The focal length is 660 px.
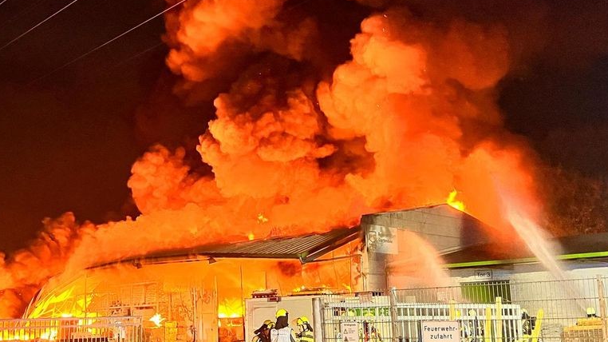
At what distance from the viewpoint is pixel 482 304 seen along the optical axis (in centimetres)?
1051

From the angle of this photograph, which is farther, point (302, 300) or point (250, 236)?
point (250, 236)

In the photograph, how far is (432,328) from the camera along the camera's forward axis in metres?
7.92

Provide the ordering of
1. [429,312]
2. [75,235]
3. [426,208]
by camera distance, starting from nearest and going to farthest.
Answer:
[429,312], [426,208], [75,235]

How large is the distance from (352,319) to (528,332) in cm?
546

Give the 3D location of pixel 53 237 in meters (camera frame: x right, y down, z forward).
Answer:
(-16.35, 4.35, 41.87)

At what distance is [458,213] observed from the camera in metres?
28.4

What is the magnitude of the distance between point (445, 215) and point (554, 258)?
6.85 meters

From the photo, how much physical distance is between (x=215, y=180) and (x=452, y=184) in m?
16.7

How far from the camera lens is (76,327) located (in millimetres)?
14648

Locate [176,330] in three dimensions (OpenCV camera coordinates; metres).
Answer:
(-6.20, 7.76, 31.40)

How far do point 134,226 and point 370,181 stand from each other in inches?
533

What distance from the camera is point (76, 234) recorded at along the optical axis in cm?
4157

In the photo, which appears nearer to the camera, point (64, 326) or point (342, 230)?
point (64, 326)

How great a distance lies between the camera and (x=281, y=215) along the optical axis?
3870 cm

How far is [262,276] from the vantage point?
30.7m

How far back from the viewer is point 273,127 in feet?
140

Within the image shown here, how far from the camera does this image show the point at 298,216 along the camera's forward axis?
124ft

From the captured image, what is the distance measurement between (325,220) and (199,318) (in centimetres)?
939

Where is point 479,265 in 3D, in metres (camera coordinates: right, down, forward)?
(5.76, 3.13, 22.02)

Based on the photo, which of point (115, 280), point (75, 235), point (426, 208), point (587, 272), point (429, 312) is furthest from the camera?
point (75, 235)

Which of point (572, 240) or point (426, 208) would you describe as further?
point (426, 208)

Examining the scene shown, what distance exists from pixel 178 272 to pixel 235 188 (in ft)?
34.6
